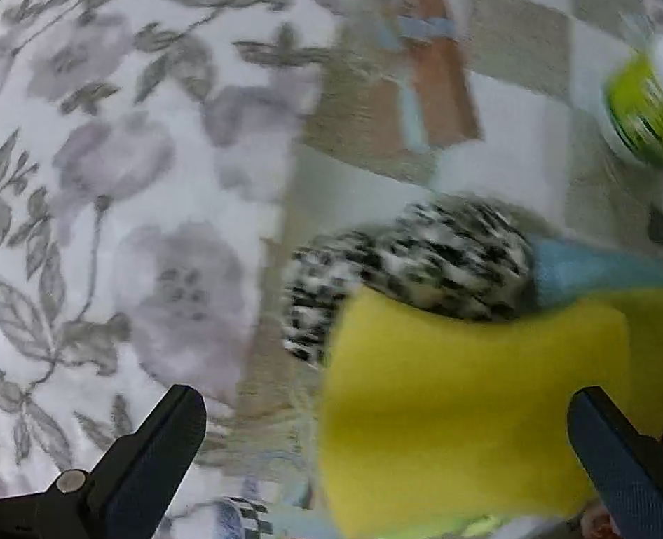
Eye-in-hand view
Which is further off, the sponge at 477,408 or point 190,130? Point 190,130.
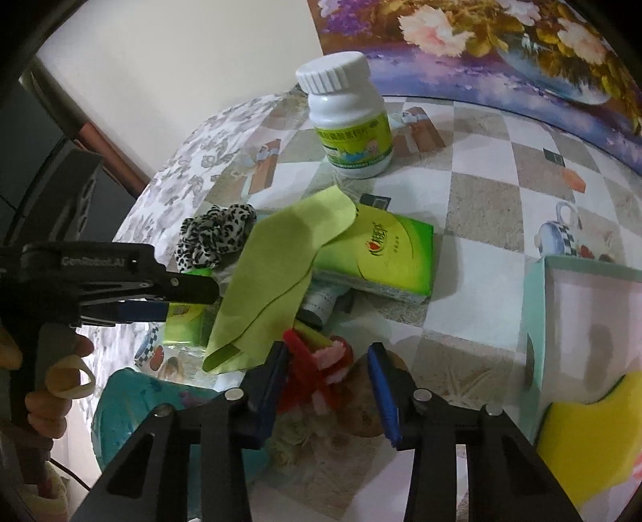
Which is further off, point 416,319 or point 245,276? Point 245,276.
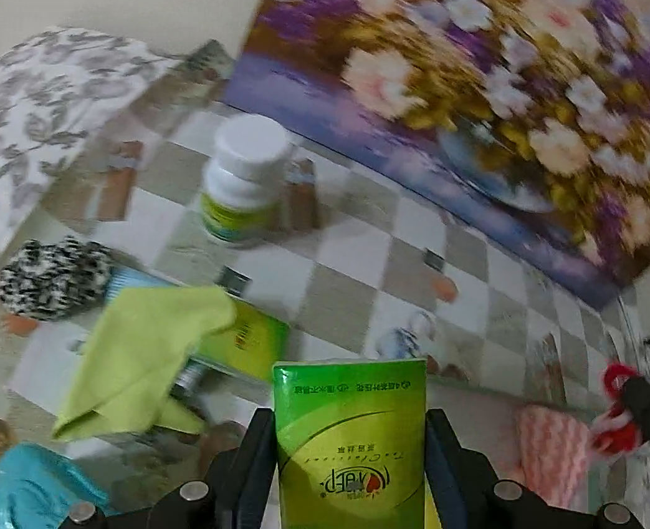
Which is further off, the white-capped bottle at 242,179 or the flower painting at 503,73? The flower painting.
